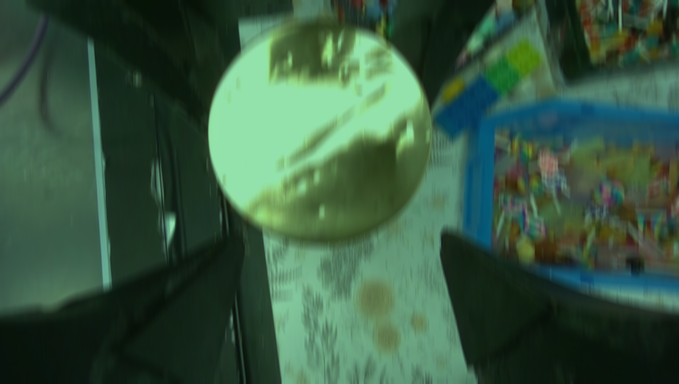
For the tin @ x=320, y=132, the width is 3 in.
